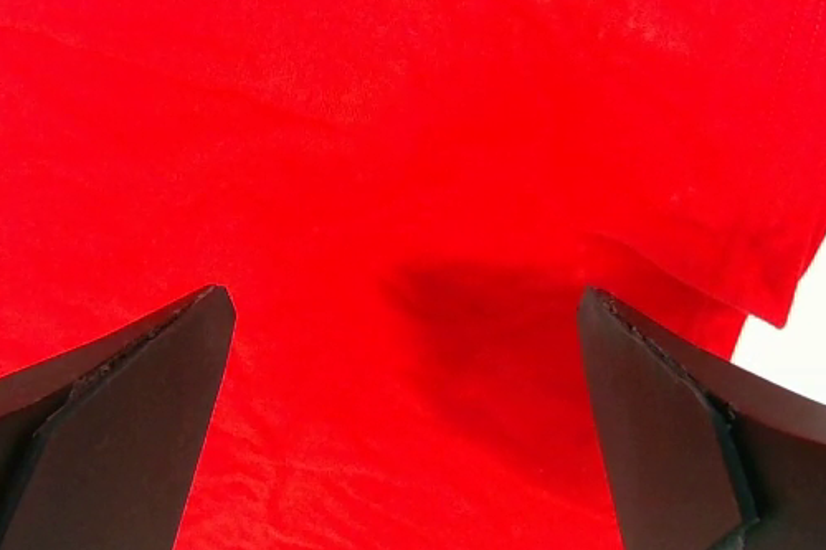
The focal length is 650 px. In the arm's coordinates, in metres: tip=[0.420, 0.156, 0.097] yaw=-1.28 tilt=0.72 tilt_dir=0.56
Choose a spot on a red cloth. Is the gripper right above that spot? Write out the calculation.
Red cloth: at (403, 83)
Going straight down, the gripper lands at: (467, 233)
Offset right in the image ≈ -0.022 m
Offset up in the image ≈ 0.052 m
Image right, in the arm's axes = (cos(yaw), sin(yaw)) = (cos(-1.28), sin(-1.28)) = (0.287, -0.958)
Image up, in the arm's axes = (-sin(yaw), cos(yaw)) = (0.958, 0.287)
Move = offset right · image right + offset up · image up = -0.022 · (0.287, -0.958) + 0.052 · (0.958, 0.287) = (0.044, 0.036) m
Target = tip + move = (0.420, 0.156) + (0.044, 0.036) = (0.464, 0.192) m
Distance to move = √(0.044² + 0.036²) = 0.057 m
Lined up (within 0.02 m)? 0.057 ≥ 0.02, so no
